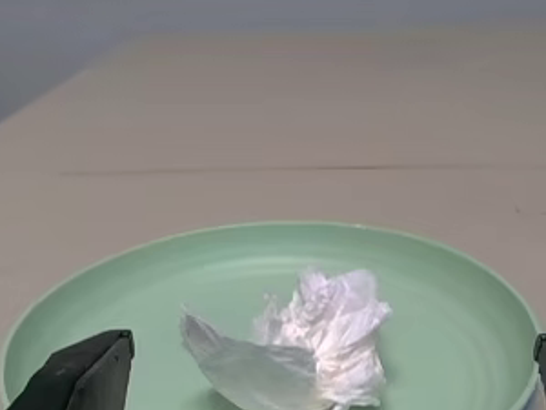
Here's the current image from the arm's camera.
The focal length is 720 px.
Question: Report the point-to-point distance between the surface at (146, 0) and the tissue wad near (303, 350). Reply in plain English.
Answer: It's about 137.8 cm.

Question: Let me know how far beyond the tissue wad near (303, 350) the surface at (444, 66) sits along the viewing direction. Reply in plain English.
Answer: The surface at (444, 66) is farther by 57.3 cm.

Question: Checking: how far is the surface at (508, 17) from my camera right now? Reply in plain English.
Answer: I'd say 142.8 cm.

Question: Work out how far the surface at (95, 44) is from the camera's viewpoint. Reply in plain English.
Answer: Its depth is about 153.6 cm.

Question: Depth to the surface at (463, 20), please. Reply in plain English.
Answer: Close to 143.9 cm.

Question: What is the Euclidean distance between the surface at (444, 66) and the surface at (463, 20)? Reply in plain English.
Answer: I get 70.6 cm.

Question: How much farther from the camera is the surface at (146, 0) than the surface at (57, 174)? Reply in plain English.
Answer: The gap is 96.0 cm.

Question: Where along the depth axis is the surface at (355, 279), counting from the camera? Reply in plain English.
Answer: The surface at (355, 279) sits about 25.1 cm away.

